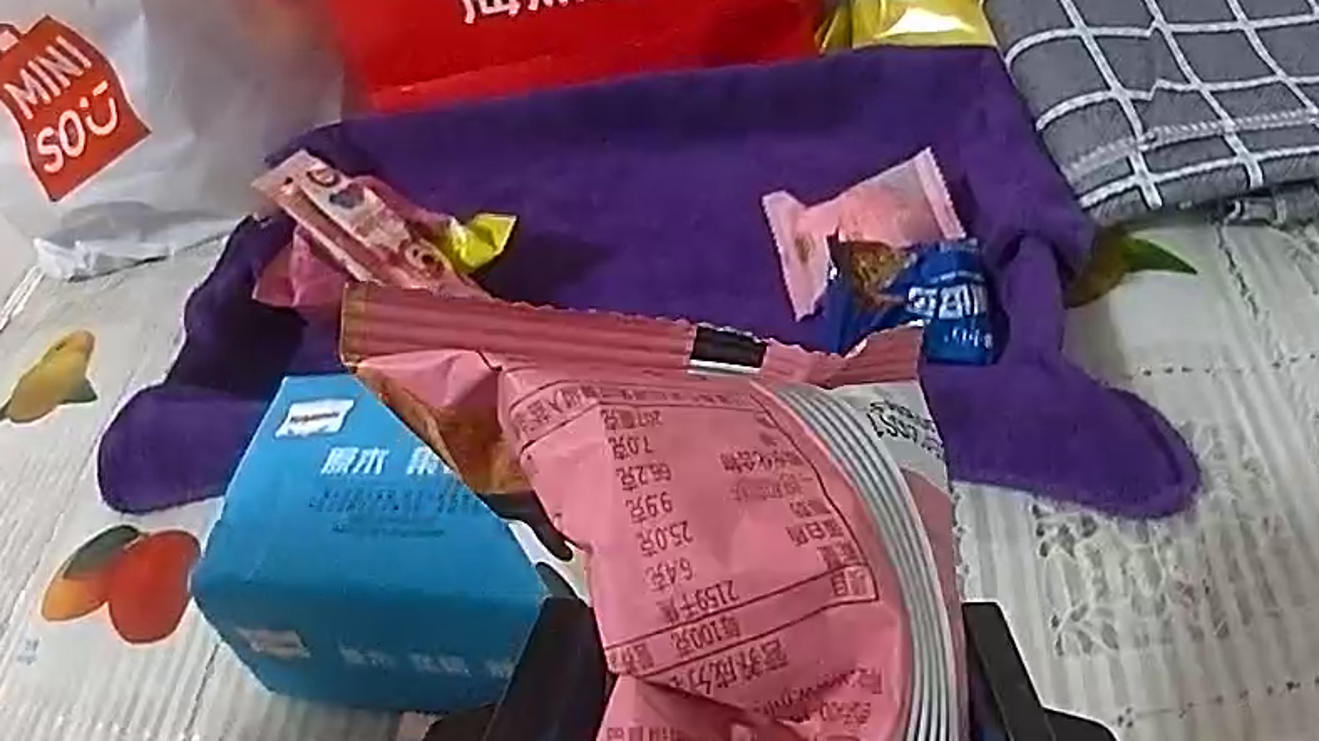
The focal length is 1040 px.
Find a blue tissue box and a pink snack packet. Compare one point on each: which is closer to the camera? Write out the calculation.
Blue tissue box: pixel (354, 576), depth ≈ 24.9 cm
Pink snack packet: pixel (903, 206), depth ≈ 38.1 cm
Depths: 24.9 < 38.1
Closer to the camera: blue tissue box
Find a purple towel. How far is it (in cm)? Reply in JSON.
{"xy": [633, 184], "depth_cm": 45.3}
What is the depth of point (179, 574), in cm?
33.6
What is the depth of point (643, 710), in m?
0.086
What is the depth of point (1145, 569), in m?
0.277
